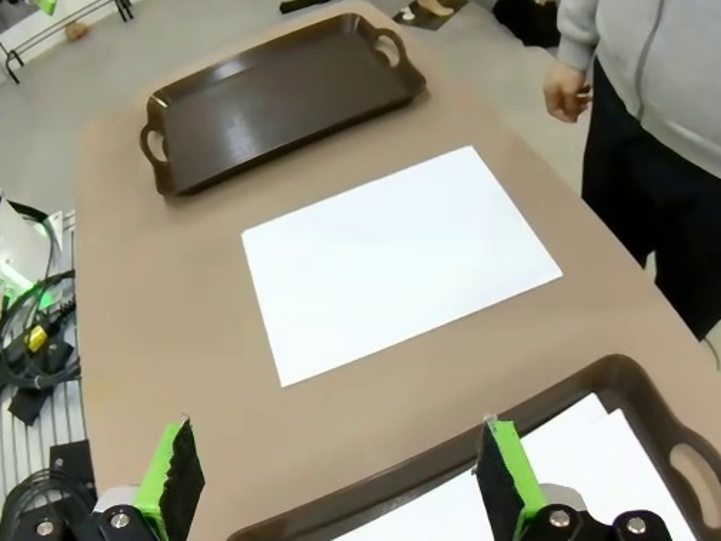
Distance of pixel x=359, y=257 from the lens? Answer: Roughly 0.549 m
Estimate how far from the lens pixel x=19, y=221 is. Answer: Roughly 0.759 m
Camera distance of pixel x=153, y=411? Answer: Roughly 0.486 m
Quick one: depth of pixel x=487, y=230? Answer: Roughly 0.538 m
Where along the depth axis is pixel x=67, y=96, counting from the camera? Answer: Roughly 2.876 m
